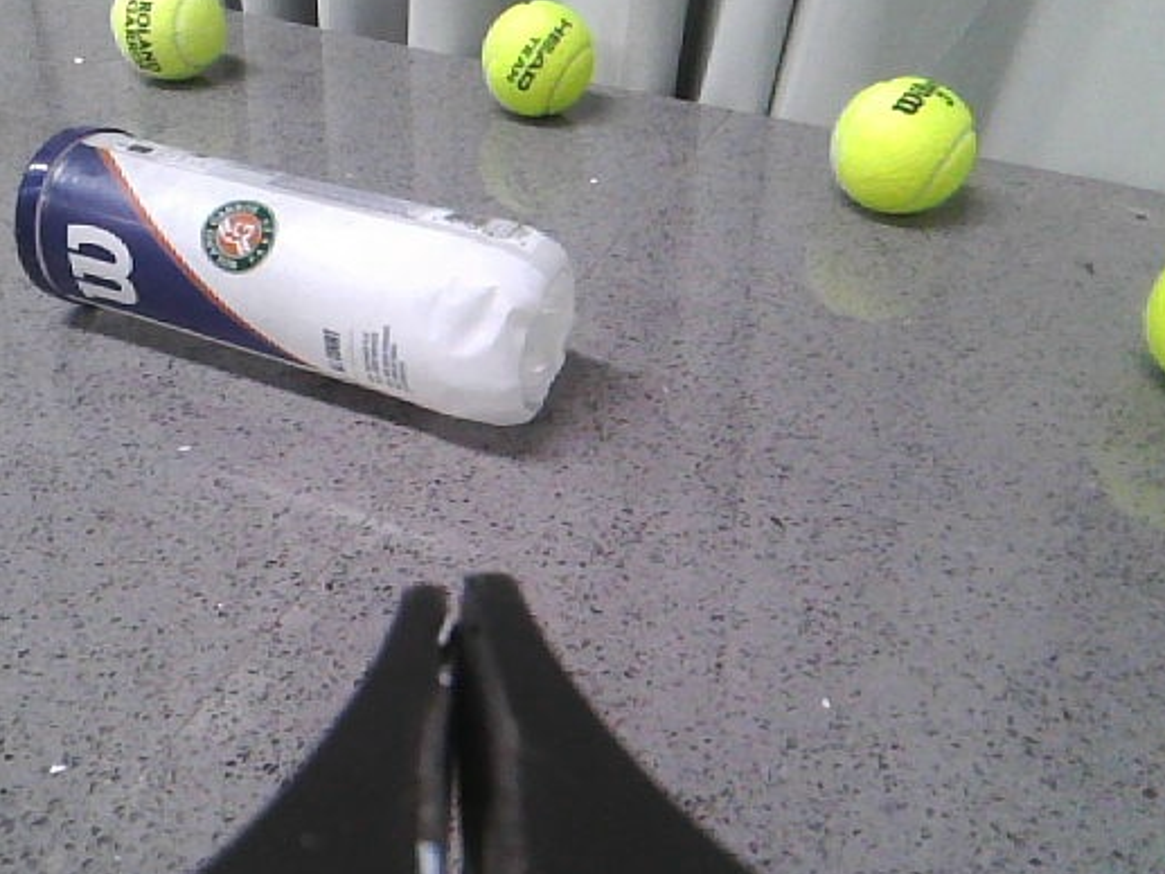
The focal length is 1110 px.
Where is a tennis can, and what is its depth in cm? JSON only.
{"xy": [296, 273], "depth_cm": 40.1}
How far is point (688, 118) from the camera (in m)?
0.679
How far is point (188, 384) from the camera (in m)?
0.441
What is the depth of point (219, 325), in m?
0.422
